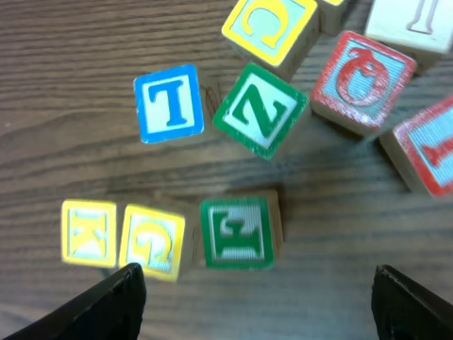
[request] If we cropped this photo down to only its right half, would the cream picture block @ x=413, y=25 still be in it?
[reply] yes
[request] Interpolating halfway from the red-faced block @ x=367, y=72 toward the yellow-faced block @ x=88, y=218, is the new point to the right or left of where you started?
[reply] left
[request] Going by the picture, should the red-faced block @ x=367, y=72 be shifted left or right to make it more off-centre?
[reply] right
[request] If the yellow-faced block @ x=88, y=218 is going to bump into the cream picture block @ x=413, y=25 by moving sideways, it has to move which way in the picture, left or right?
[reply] right
